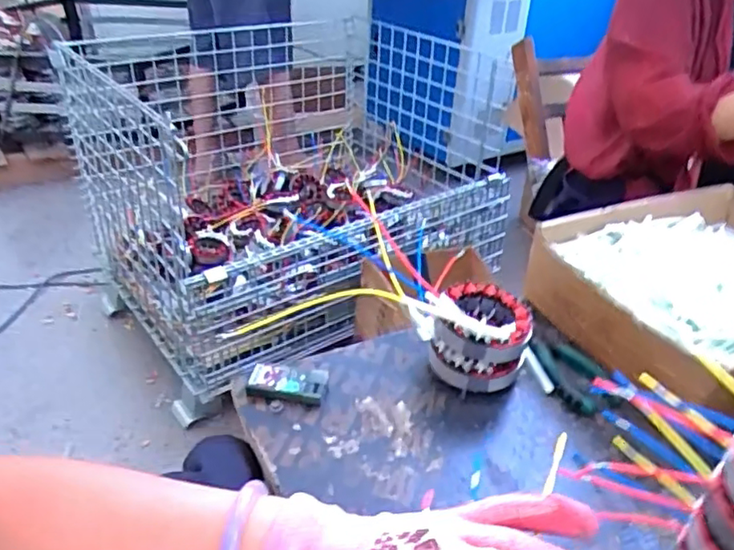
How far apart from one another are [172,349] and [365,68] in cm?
94.7

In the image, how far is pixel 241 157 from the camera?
1.731 meters

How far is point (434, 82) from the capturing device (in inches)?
59.09

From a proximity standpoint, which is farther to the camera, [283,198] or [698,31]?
[283,198]

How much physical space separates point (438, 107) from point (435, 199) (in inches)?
12.40

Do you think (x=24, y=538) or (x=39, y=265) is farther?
(x=39, y=265)

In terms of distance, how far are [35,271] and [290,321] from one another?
0.908 meters

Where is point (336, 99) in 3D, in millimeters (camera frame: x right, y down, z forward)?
(-86, -497, 1779)

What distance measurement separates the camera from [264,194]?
1.612 m

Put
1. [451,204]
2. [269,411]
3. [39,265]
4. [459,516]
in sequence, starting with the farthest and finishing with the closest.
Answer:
[39,265] > [451,204] > [269,411] > [459,516]

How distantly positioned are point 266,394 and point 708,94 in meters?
0.654

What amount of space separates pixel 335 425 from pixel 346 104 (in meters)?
1.407

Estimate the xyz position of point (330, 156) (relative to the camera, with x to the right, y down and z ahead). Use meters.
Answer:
(-0.106, -0.349, 1.854)

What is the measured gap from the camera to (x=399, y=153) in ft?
5.438

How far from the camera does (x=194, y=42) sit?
154.5cm

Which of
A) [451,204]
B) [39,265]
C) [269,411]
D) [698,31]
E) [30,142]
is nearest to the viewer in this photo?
[269,411]

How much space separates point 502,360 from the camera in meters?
0.534

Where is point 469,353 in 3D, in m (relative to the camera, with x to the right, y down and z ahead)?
(0.088, 0.067, 0.534)

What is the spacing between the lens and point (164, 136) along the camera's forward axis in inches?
50.77

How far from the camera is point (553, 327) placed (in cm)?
62.5

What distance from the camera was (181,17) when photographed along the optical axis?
259.7cm

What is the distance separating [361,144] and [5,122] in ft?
3.853
